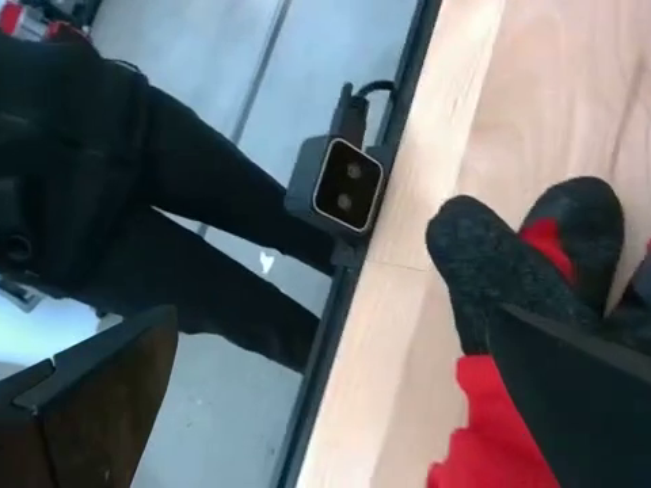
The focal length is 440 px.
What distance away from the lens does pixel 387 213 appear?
26.4 centimetres

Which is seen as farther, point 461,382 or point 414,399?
point 414,399

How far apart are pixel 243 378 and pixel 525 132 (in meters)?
1.475

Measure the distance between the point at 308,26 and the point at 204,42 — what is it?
1120 mm

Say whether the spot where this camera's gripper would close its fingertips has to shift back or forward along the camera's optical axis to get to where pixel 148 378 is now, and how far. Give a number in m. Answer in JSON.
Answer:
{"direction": "back", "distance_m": 0.022}

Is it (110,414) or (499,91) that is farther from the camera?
(499,91)

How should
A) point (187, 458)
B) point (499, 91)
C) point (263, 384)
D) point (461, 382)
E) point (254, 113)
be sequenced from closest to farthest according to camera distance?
1. point (461, 382)
2. point (499, 91)
3. point (263, 384)
4. point (187, 458)
5. point (254, 113)

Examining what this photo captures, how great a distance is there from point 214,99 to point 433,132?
244.8cm

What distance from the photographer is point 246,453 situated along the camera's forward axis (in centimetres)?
141.9

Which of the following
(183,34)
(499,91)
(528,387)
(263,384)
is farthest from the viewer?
(183,34)

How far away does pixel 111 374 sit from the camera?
74 mm

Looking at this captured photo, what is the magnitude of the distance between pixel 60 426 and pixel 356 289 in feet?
0.692

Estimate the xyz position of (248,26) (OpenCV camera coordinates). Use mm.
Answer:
(-443, -1247, 2489)

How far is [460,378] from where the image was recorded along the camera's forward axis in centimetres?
15.4

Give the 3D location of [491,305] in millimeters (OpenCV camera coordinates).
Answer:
(54, 20, 150)

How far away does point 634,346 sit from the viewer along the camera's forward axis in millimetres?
133

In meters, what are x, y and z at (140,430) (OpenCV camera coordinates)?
(-0.037, 0.037, 0.084)

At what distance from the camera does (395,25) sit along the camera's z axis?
165.1 cm

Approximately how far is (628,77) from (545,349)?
0.546ft

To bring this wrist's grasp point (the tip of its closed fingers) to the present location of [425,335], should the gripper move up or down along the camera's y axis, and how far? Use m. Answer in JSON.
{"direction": "down", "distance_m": 0.026}

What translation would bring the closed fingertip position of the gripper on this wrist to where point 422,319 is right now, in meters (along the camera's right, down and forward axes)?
(0.047, 0.018, 0.117)

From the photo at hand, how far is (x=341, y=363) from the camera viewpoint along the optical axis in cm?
25.2

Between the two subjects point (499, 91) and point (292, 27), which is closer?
point (499, 91)

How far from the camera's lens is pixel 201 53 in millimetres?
2827

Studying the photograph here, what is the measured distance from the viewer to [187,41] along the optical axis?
303.6cm

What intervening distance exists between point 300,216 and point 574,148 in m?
0.134

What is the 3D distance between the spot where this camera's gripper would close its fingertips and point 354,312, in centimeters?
14.9
